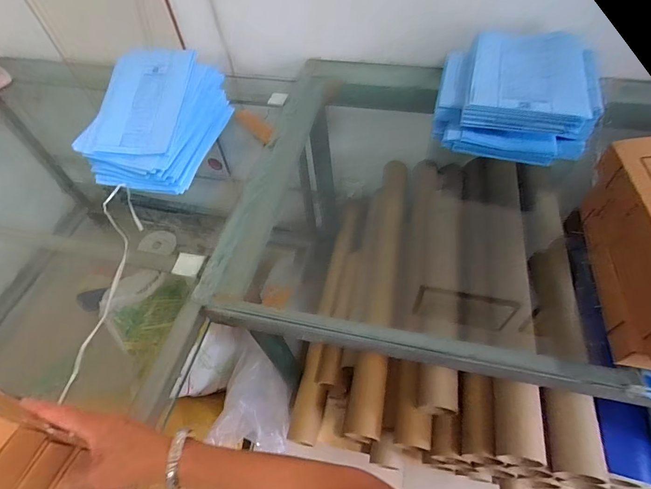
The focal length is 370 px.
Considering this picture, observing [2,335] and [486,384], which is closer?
[486,384]

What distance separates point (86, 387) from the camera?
0.92m

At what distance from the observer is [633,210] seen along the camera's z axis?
535 millimetres

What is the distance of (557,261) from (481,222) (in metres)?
0.25

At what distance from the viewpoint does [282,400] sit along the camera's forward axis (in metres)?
1.15

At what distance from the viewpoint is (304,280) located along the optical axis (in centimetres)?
155.9

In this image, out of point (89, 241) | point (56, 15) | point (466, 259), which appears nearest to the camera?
point (466, 259)

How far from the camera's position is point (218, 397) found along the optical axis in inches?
46.53

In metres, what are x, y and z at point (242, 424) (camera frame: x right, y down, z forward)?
(-0.237, 0.512, 1.058)

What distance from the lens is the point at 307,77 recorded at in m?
1.05

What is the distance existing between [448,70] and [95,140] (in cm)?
82.5

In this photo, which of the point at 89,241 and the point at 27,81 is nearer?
the point at 27,81

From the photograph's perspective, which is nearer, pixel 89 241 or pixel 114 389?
pixel 114 389

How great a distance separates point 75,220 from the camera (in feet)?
6.10

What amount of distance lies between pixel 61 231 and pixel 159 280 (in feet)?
3.83

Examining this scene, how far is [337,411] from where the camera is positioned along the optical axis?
3.814 ft

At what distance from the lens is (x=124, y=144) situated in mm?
832

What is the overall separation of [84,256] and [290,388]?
135.5cm

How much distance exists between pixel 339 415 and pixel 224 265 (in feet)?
2.37

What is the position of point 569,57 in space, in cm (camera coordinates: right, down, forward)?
(51.7, -39.7, 78.9)

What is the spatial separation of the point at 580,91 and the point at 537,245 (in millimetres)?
366

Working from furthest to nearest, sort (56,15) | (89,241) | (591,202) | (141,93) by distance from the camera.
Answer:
(89,241)
(56,15)
(141,93)
(591,202)

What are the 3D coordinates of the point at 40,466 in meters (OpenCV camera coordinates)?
(-0.320, 0.250, 0.418)
